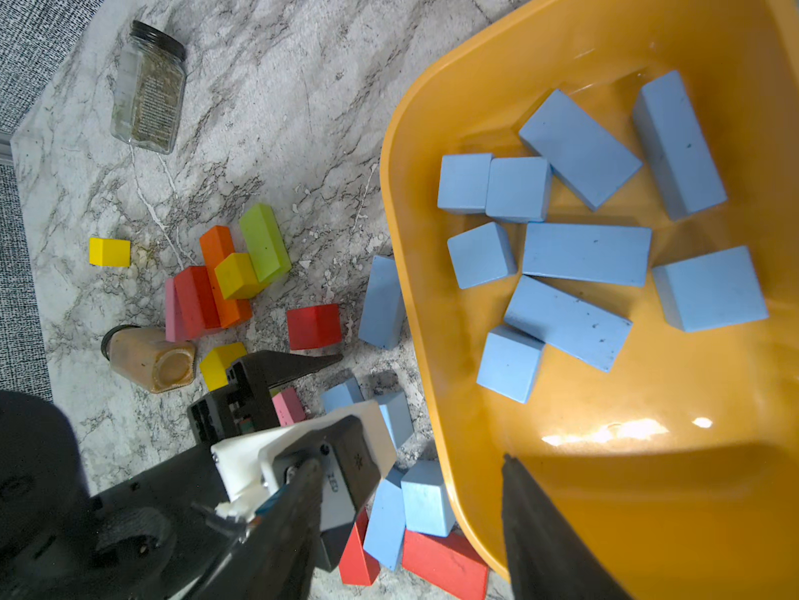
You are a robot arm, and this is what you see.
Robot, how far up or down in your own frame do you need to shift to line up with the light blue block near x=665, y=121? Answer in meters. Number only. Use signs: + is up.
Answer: +0.084
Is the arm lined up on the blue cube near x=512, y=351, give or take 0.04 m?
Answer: No.
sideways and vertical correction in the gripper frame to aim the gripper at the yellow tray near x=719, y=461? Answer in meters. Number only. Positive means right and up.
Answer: [+0.157, -0.062]
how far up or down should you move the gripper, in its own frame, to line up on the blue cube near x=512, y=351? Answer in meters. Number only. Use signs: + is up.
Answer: -0.023
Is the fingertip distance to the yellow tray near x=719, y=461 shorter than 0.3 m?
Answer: Yes.
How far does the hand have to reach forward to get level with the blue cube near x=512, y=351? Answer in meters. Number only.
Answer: 0.091
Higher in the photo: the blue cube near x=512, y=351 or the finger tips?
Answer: The blue cube near x=512, y=351.
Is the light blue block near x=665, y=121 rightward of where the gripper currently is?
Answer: Yes.
